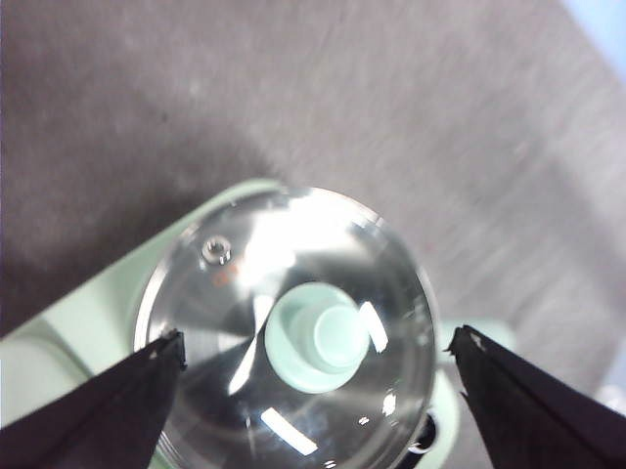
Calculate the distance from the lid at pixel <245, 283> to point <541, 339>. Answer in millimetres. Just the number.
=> 385
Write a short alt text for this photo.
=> A glass lid with a pale green knob sits on a pale green appliance, seen from above between two dark gripper fingers.
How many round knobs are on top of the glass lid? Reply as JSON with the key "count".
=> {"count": 1}
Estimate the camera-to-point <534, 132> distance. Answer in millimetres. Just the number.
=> 542
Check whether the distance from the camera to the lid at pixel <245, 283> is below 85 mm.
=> No.
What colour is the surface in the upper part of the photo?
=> The surface is a brownish grey.
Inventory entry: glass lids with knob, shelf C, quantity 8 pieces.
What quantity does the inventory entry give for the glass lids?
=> The entry gives a quantity of 8 pieces.
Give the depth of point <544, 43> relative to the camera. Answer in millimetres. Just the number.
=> 588
